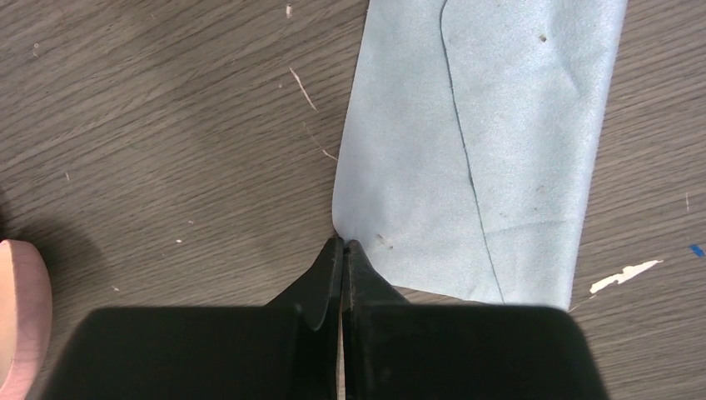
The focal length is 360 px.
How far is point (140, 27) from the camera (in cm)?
12.3
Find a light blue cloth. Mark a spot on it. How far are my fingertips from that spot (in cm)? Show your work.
Where the fingertips would meet: at (341, 248), depth ≈ 14.9 cm
Light blue cloth: at (474, 120), depth ≈ 12.8 cm
Ahead = object depth − fingertip depth = 12.8 − 14.9 = -2.1 cm
Right of the fingertips ≈ 4.8 cm
Down from the fingertips ≈ -4.8 cm
Straight-line distance = √(ahead² + right² + down²) = √((-2.1)² + 4.8² + (-4.8)²) = 7.1 cm
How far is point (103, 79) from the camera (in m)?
0.131
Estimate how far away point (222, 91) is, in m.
0.130
